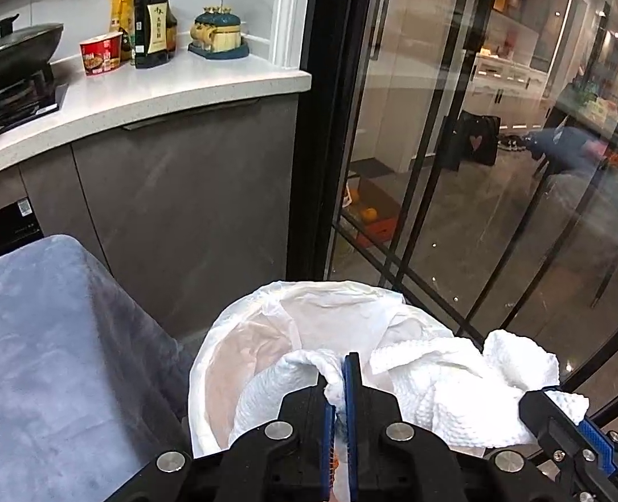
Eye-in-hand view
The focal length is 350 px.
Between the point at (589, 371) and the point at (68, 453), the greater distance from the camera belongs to the point at (589, 371).
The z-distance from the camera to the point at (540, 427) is 11.6 cm.
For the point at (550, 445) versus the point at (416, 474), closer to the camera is the point at (416, 474).
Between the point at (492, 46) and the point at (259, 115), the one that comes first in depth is the point at (492, 46).
